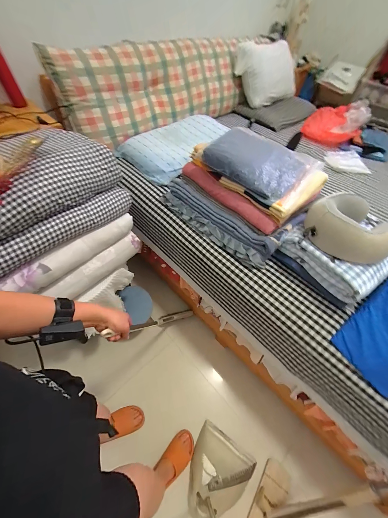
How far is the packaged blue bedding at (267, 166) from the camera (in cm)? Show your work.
Opposite edges: (218, 137), (294, 188)
Real span ≈ 37.7 cm
Span in the image = √((294 - 218)² + (188 - 137)²) = 92 px
Focal length ≈ 200 px
Depth = focal length × real span / span in the image = 200 × 37.7 / 92 = 82.0 cm
